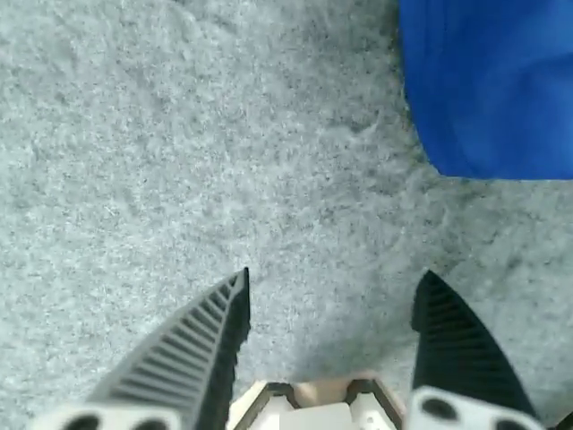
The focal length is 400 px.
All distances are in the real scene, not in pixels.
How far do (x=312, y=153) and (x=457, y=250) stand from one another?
92mm

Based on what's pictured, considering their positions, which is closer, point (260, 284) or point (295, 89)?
point (295, 89)

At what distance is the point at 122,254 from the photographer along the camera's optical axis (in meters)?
0.203

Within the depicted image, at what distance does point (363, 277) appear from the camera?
211 mm

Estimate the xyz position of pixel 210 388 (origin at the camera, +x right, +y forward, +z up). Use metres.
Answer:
(-0.015, 0.084, -0.035)

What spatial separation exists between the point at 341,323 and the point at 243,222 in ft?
0.260

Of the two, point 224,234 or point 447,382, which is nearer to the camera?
point 447,382

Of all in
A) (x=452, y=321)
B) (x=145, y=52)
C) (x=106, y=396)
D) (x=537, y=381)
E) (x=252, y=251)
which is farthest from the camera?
(x=537, y=381)

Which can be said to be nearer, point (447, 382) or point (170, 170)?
point (447, 382)

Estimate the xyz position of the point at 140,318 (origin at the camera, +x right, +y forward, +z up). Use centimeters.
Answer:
(-7.8, 21.8, -5.5)

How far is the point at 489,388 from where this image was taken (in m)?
0.079

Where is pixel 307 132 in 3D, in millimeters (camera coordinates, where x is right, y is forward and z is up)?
(10, 182, 38)

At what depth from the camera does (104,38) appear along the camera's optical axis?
0.165 meters

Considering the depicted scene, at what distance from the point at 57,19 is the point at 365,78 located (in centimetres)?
12.8

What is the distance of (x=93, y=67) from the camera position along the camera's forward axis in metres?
0.169

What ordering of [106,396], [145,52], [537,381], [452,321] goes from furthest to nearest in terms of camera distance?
1. [537,381]
2. [145,52]
3. [452,321]
4. [106,396]

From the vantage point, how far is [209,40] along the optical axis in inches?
6.58

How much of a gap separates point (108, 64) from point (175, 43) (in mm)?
29

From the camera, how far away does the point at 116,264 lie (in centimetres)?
20.5

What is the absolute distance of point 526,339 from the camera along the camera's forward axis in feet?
0.772

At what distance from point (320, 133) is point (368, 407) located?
0.168 m

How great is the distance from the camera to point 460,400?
0.074 meters

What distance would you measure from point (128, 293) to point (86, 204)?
0.168 feet
